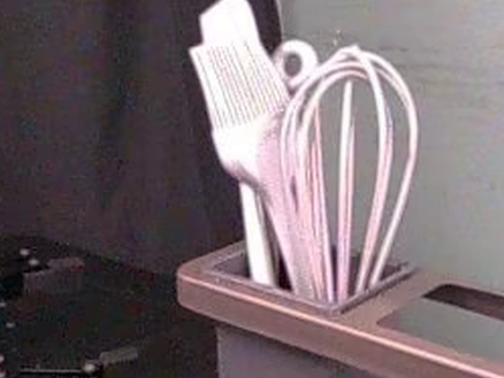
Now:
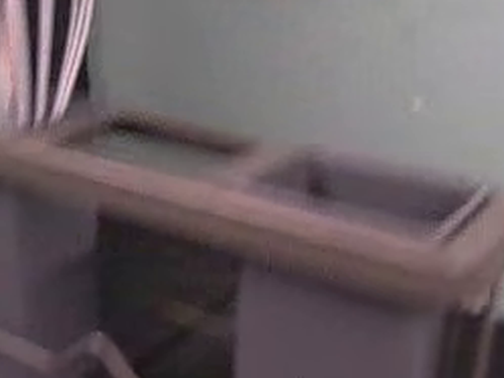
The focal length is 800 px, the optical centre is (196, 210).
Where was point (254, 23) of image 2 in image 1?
[472, 130]
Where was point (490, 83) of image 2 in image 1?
out of view
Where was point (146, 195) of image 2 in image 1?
out of view
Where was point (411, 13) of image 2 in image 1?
out of view
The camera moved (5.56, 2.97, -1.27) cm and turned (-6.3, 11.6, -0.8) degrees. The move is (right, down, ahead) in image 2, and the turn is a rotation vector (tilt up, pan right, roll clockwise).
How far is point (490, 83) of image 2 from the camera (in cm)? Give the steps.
In image 1: out of view, so can't triangulate
Depth ≈ 74.6 cm
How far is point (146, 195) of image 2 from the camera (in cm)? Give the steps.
In image 1: out of view, so can't triangulate
Depth ≈ 24.3 cm
